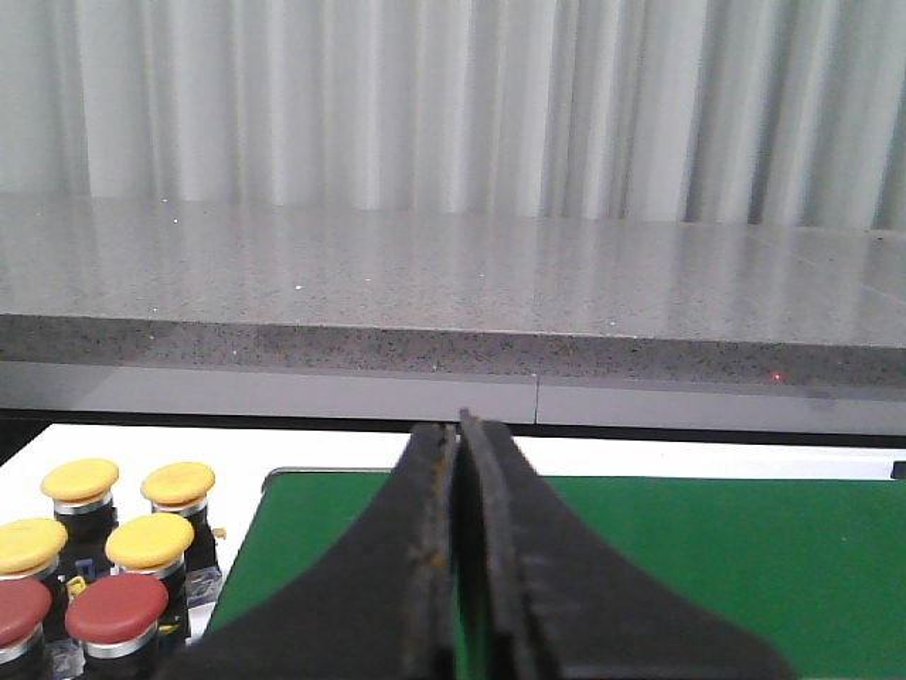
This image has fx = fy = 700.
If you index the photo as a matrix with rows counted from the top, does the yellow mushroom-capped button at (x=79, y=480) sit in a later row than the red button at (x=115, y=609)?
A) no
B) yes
A)
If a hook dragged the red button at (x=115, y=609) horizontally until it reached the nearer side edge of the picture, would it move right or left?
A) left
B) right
A)
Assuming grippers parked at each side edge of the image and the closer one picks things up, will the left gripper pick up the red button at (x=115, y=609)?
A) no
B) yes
B)
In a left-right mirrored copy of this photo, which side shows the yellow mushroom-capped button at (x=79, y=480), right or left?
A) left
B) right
B)
